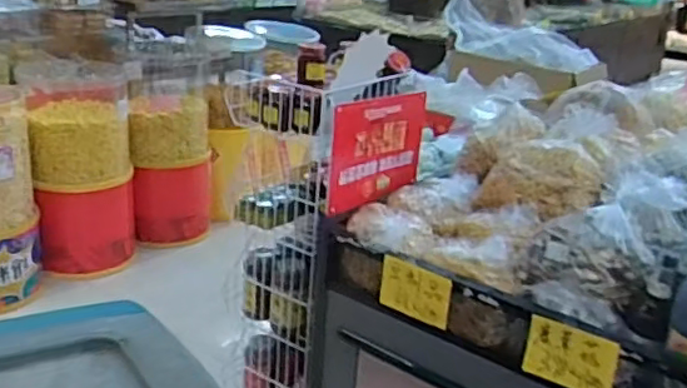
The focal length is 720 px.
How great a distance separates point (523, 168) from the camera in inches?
61.16

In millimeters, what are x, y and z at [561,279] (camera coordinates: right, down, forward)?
(375, 148, 1241)

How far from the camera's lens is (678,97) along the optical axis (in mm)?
2316

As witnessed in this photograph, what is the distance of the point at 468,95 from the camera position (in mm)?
2456

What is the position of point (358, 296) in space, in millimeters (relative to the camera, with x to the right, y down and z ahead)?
(30, 203, 1432)

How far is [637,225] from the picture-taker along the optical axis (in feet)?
4.268

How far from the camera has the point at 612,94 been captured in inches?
81.83

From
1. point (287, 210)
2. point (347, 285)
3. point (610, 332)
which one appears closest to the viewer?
point (610, 332)

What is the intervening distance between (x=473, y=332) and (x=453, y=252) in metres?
0.151

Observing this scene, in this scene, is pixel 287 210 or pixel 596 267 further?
pixel 287 210

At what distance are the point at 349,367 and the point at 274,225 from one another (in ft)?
1.200

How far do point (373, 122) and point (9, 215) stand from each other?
1673mm

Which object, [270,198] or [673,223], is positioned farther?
[270,198]

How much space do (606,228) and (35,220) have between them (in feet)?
7.257

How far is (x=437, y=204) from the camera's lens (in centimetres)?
158.1

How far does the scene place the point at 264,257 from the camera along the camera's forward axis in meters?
1.661

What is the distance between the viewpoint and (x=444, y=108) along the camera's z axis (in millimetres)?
2580

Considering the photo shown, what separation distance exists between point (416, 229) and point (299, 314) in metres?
0.356

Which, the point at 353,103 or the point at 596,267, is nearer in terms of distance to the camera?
the point at 596,267

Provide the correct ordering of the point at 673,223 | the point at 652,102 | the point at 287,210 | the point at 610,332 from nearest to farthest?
the point at 610,332 < the point at 673,223 < the point at 287,210 < the point at 652,102

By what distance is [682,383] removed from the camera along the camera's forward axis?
1032mm

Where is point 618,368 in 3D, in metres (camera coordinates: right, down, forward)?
(0.425, 0.269, 1.111)

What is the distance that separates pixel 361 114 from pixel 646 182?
0.588 m
